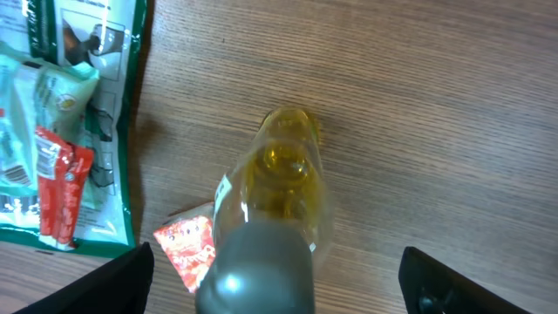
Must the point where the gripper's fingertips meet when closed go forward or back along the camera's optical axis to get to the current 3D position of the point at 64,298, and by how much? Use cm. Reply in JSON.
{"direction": "back", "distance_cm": 3.4}

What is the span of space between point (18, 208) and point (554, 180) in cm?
43.8

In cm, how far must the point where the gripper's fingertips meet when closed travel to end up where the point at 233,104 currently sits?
14.8

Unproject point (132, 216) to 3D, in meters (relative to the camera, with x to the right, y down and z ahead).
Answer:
(-0.133, 0.056, 0.261)

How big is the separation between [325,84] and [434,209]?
0.14 m

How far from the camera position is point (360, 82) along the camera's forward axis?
0.669ft

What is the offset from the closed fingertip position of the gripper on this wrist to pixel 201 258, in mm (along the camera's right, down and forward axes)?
(-61, 50, 139)

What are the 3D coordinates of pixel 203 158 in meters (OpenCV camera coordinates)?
(-0.060, 0.002, 0.235)

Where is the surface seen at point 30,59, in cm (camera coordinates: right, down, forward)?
(-16.2, -6.3, 18.4)

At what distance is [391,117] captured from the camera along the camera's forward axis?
0.21m

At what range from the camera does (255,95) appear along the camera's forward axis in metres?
0.21

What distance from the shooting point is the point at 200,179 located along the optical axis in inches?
9.50

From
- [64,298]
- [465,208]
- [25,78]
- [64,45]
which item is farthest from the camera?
[465,208]

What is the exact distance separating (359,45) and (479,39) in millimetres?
79

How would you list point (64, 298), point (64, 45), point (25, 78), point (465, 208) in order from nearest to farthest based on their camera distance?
point (64, 298), point (25, 78), point (64, 45), point (465, 208)

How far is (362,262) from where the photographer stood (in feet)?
0.83

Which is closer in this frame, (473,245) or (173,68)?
(173,68)

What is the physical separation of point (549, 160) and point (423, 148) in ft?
0.30

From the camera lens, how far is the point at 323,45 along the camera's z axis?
0.20 meters

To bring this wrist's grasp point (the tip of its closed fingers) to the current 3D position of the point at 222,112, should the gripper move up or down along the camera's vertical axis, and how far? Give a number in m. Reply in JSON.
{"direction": "up", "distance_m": 0.069}

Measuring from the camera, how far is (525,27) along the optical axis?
183 millimetres

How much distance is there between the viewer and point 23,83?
0.575 ft

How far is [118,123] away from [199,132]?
62 mm

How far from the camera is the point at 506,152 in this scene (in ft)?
0.69

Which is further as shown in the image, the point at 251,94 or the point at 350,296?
the point at 350,296

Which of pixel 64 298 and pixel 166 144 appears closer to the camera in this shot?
pixel 64 298

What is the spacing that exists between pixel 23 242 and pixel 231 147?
0.697 ft
